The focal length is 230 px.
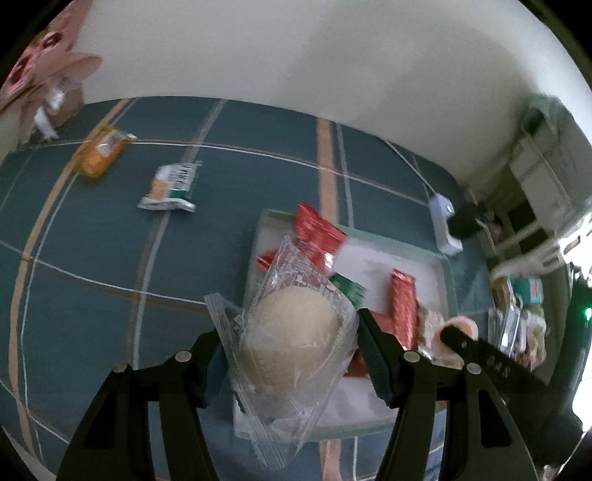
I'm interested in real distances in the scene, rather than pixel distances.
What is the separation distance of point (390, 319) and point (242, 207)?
220mm

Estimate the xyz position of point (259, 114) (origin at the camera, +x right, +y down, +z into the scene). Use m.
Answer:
(-0.065, -0.258, 0.360)

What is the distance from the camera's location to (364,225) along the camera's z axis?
1.035 ft

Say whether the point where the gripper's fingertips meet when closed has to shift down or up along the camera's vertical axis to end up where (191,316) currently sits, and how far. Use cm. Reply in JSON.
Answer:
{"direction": "down", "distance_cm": 2.8}

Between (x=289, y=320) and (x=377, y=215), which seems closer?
(x=289, y=320)

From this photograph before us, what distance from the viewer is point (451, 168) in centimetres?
49.4

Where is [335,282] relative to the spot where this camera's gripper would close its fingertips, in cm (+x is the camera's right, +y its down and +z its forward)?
(4.2, -0.6, 10.3)

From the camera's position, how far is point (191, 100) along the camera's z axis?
336 millimetres

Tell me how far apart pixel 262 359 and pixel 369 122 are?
49.2 centimetres

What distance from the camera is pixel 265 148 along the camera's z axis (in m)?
0.323

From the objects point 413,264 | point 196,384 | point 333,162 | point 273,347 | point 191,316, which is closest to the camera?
point 196,384

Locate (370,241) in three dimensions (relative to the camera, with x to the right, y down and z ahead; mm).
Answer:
(98, -17, 283)

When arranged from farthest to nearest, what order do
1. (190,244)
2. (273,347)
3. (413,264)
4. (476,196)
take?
(476,196)
(413,264)
(190,244)
(273,347)

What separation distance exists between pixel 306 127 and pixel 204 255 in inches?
11.91

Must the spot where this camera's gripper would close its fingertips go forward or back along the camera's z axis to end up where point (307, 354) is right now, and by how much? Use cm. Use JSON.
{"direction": "back", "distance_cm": 4.2}

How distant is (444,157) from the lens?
46.4cm

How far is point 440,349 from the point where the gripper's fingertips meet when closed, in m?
0.146

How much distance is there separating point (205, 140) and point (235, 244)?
7.27 inches

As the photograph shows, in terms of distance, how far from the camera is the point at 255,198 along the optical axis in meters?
0.281

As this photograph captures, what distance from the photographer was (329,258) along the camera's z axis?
0.235 meters

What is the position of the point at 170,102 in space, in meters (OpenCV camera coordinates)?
(-0.243, -0.297, 0.321)

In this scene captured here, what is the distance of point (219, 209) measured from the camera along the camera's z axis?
260 mm

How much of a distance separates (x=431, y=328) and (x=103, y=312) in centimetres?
39.8

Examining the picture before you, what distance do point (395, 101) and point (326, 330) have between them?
1.552 ft

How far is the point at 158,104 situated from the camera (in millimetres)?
312

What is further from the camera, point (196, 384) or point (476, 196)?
point (476, 196)

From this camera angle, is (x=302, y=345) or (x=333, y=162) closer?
(x=302, y=345)
